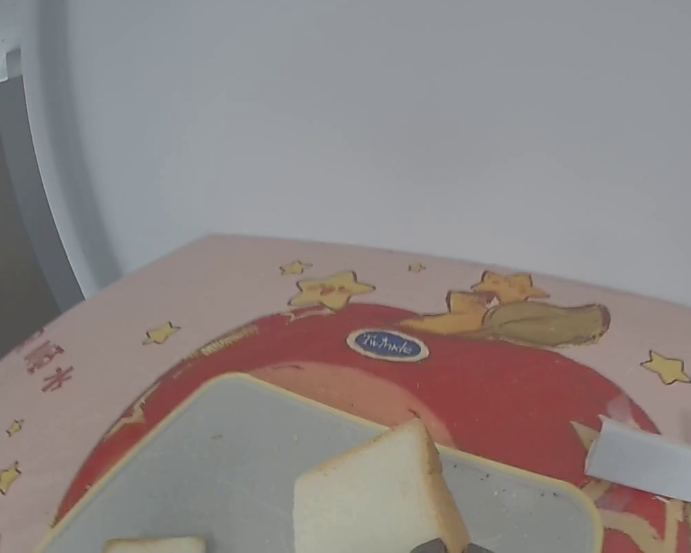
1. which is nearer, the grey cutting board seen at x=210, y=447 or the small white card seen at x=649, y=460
small white card
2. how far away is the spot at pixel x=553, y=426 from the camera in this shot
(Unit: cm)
16.5
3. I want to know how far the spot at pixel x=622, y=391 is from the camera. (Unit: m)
0.177
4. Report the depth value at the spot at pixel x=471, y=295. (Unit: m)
0.316
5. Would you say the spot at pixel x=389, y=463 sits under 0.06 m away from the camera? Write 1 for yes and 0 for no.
0
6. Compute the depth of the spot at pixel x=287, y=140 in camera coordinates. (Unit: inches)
18.4
